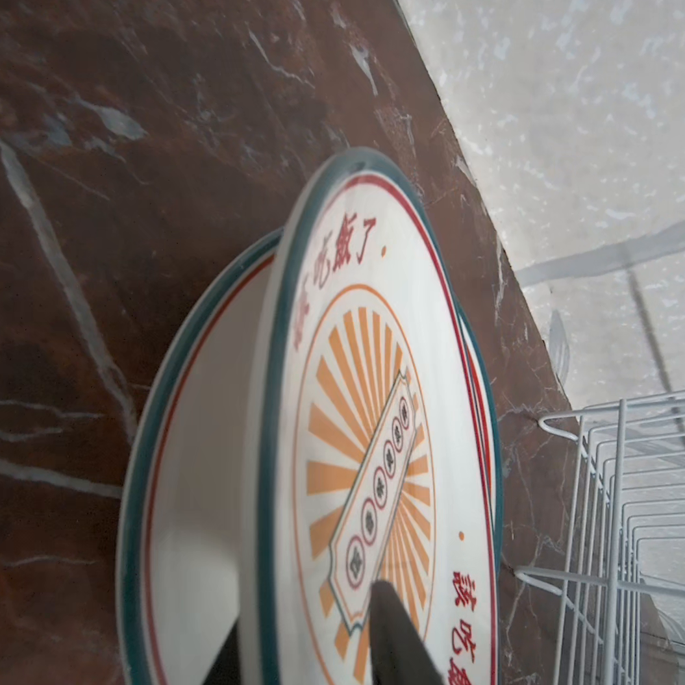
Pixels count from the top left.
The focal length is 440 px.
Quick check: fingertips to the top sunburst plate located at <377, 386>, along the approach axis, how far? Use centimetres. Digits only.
7.1

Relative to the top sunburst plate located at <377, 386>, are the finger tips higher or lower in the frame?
lower

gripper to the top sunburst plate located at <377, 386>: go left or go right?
right

